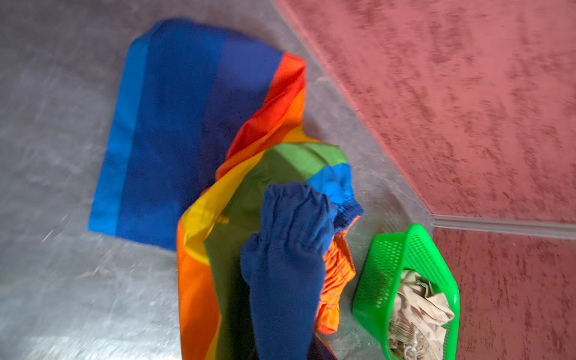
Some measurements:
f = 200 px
> Camera-to-point (162, 66) range?
a: 16.0 cm
b: 24.8 cm
b
> How far does point (396, 76) lie from the point of view of this shot?
a: 41.5 cm
b: 19.4 cm
a
> Is point (126, 25) in front of point (388, 19), as seen from the camera?
a: No
b: Yes
b
> Given point (162, 317) and point (443, 93), return the one closer to the camera.
a: point (443, 93)
b: point (162, 317)
b
> depth of point (186, 105)
a: 13.4 cm
b: 26.3 cm
b
> If you stretched a string from point (126, 25) straight to point (186, 105), how long would it be?
a: 10.3 cm
b: 5.4 cm
a
> Tell me how far it is between point (162, 66) and point (443, 93).
a: 146.0 cm
b: 49.2 cm
c: 84.7 cm
b
